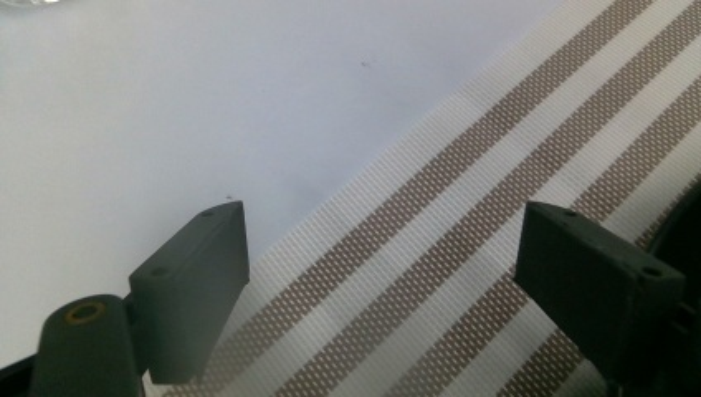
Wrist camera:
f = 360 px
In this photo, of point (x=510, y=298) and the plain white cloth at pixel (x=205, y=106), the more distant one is the plain white cloth at pixel (x=205, y=106).
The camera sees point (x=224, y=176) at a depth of 5 in.
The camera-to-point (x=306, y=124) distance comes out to 6 in.
